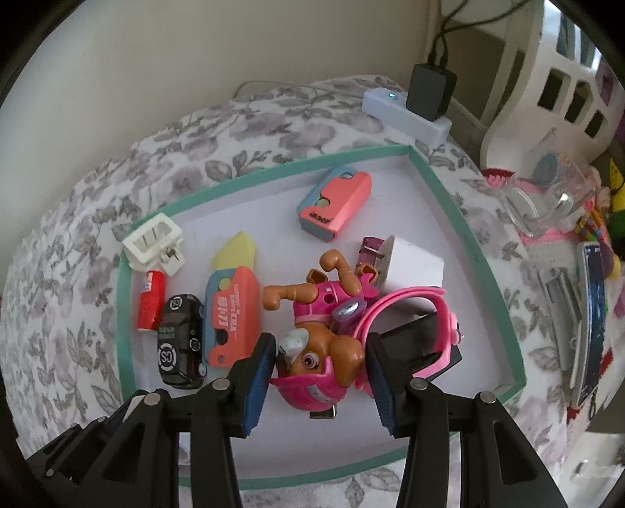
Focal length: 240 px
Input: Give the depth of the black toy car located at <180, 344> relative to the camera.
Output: Approximately 14.0 cm.
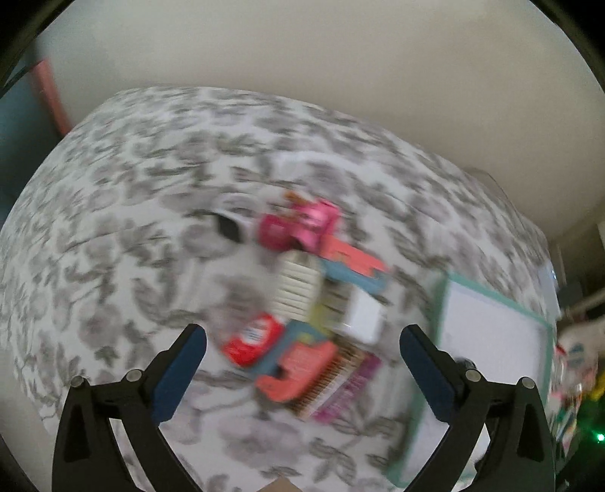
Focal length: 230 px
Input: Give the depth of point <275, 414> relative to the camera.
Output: Approximately 17.2 cm.
